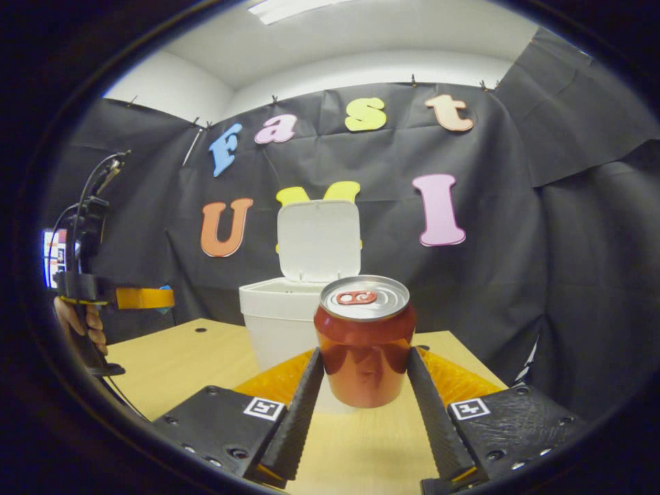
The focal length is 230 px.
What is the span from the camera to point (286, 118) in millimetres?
979

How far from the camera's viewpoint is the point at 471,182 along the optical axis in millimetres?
659

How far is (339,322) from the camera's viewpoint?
0.109m

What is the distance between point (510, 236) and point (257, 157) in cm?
118.5

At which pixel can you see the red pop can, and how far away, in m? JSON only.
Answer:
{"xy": [364, 344], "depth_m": 0.102}

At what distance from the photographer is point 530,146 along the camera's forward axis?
0.506 meters

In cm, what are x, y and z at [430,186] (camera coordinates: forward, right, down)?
(71.7, 35.9, -25.8)

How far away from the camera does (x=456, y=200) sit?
67.7cm

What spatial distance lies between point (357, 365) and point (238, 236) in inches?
36.75

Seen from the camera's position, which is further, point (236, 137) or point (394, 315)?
point (236, 137)

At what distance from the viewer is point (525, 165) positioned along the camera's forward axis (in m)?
0.560

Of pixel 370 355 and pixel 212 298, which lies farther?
pixel 212 298

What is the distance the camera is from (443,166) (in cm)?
70.8

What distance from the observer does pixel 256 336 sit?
33.2cm

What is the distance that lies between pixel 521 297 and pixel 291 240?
2.714ft

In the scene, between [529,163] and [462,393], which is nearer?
[462,393]

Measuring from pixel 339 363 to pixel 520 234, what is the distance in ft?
2.780

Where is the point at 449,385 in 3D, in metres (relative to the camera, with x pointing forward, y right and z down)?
(0.077, 0.056, 0.079)
